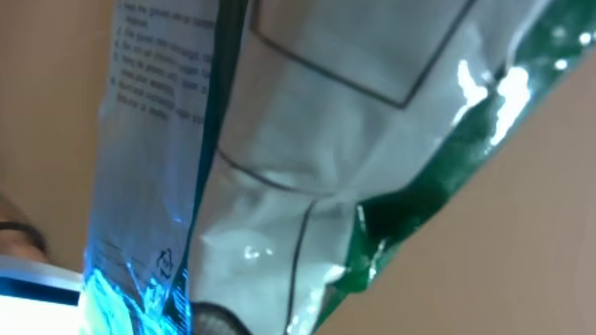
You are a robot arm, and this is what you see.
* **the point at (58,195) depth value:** 24 cm
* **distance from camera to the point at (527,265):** 26 cm
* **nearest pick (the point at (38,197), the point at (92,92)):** the point at (92,92)
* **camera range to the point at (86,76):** 19 cm
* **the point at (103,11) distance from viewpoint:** 17 cm
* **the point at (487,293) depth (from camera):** 27 cm
